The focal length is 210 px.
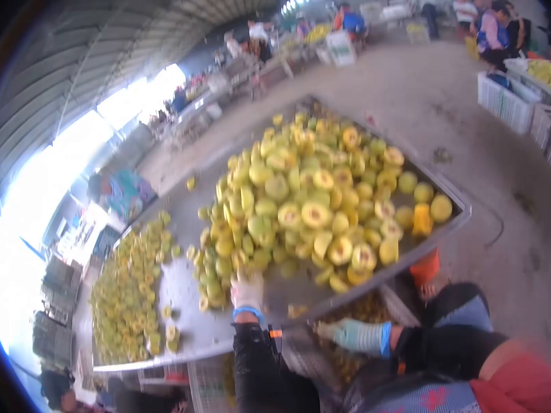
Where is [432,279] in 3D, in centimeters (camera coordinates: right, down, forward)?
(65.4, 30.4, 67.1)

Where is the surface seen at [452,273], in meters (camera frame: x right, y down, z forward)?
(0.756, 0.283, 0.637)

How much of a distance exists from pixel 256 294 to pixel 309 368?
364 millimetres

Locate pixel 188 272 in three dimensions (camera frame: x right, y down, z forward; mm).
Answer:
(-374, 273, 814)

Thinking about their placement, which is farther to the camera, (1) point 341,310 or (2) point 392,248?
(1) point 341,310

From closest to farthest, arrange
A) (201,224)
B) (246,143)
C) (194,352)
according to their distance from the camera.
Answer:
(194,352) < (201,224) < (246,143)

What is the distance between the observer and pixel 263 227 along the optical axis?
0.545 meters

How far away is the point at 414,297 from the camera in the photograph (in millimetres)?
675

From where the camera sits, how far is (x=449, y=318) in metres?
0.239

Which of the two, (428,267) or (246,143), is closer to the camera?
(428,267)

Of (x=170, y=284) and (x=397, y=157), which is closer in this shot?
(x=397, y=157)

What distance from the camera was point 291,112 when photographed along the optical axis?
115.5 centimetres

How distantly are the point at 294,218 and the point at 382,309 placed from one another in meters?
0.576

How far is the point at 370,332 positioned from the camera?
287 mm

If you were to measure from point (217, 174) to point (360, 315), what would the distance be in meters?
1.038

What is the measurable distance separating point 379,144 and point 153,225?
4.354 ft

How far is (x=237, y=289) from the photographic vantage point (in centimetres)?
49.0

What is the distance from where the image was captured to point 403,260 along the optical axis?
381mm

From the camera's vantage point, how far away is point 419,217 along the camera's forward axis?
41.3cm

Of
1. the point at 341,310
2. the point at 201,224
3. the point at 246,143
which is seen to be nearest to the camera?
the point at 341,310

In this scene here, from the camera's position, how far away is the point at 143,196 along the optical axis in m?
1.518

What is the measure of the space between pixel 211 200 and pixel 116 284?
0.766 m

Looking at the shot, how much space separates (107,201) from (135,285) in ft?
4.171
